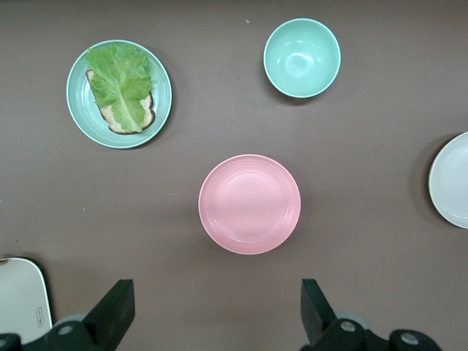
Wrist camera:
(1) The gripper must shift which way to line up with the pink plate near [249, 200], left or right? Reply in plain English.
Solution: To reach the pink plate, the hand has to go right.
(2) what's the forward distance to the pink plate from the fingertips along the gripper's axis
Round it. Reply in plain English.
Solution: To be level with the pink plate, the gripper must still advance 0.40m.
